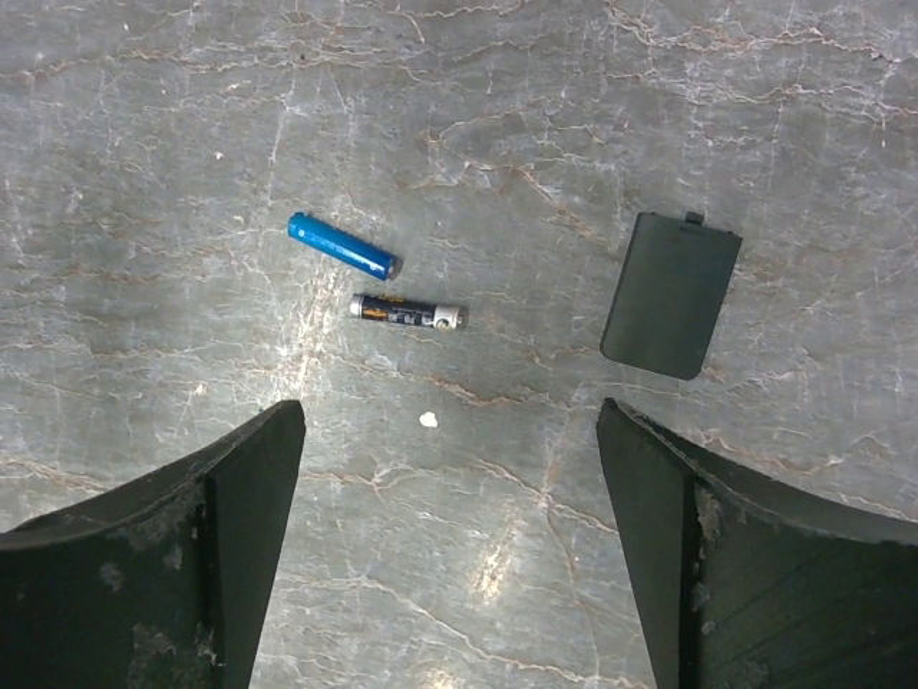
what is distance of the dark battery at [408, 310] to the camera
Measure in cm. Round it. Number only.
21
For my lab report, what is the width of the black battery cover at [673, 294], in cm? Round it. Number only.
4
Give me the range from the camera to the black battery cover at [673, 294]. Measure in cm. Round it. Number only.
21
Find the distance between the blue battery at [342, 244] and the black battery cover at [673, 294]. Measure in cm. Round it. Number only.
13
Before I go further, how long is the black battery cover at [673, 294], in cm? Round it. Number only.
6
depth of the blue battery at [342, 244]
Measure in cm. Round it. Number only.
21
